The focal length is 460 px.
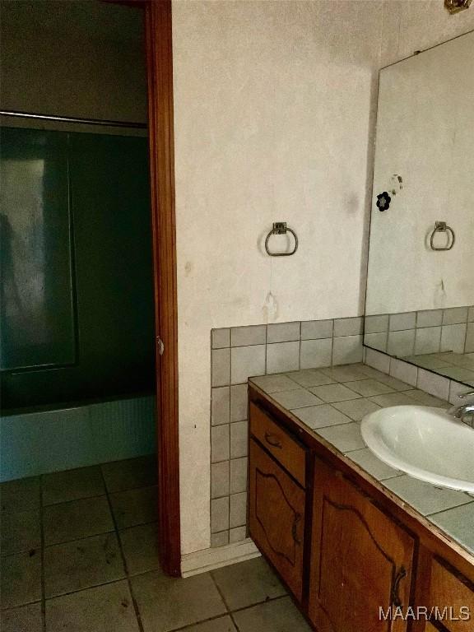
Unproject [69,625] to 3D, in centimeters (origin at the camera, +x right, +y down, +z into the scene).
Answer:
(-60, 111, 163)

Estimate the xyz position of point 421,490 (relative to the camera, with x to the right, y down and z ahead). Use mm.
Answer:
(422, 397, 1039)

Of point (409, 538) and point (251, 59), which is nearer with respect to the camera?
point (409, 538)

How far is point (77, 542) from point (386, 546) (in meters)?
1.52

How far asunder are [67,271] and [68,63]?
119 cm

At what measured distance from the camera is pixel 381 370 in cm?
188

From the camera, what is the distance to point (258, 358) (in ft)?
5.92

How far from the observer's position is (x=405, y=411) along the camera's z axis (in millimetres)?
1444

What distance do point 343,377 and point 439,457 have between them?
1.68 feet

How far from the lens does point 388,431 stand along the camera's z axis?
4.53ft

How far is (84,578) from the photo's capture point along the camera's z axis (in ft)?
6.05

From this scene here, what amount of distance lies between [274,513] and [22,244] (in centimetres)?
204

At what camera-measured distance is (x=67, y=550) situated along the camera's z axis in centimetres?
200

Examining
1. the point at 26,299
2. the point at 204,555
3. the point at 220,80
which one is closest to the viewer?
the point at 220,80

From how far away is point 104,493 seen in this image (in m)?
2.42

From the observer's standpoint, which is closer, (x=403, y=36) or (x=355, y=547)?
(x=355, y=547)

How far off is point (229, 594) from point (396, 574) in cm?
96

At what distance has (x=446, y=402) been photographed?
156 centimetres

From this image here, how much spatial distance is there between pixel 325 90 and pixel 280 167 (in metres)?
0.34

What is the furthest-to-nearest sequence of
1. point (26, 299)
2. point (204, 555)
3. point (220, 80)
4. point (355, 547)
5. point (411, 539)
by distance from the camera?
1. point (26, 299)
2. point (204, 555)
3. point (220, 80)
4. point (355, 547)
5. point (411, 539)

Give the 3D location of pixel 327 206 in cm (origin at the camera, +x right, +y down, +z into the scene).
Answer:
(36, -43, 181)

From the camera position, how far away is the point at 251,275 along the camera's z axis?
5.71 feet

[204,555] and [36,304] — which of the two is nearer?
[204,555]
